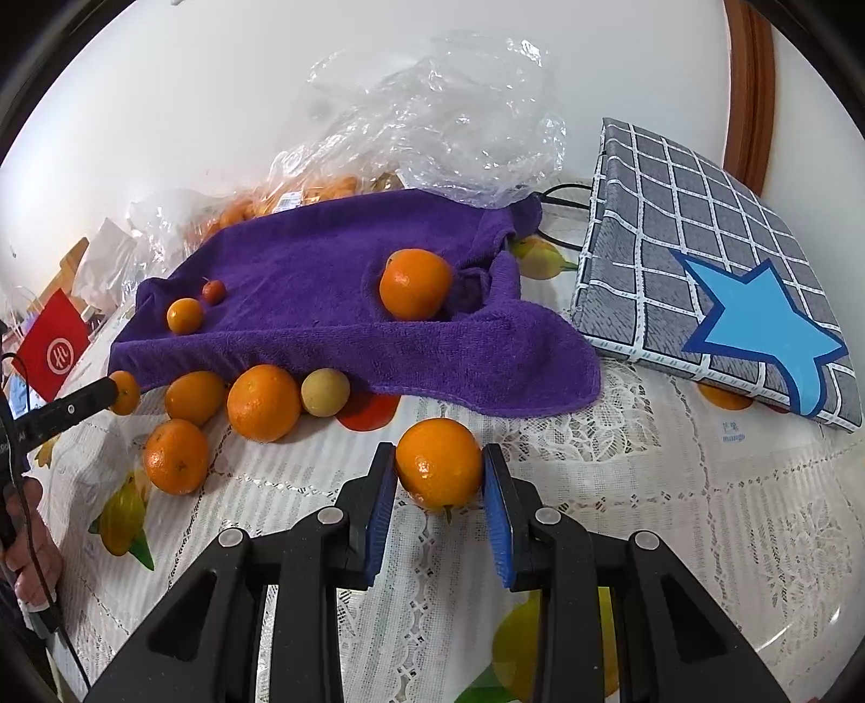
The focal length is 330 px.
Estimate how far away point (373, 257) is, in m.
0.25
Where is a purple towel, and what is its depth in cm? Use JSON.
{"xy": [301, 309], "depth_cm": 22.0}
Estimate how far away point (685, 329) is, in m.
0.14
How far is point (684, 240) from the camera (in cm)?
19.4
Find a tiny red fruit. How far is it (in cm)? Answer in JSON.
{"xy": [214, 289], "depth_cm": 24.5}
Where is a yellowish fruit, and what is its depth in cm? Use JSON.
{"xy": [325, 389], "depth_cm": 14.9}
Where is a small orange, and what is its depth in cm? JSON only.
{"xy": [416, 279], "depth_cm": 16.8}
